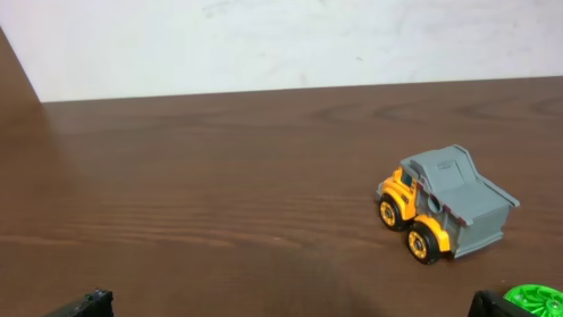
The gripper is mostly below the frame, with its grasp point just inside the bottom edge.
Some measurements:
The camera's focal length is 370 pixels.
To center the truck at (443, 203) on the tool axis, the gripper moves 11 centimeters right and 6 centimeters down.
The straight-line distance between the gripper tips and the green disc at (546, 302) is 22 centimeters.
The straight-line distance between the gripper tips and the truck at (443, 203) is 21 centimeters.
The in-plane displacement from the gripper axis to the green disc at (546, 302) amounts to 17 centimeters right and 10 centimeters down.
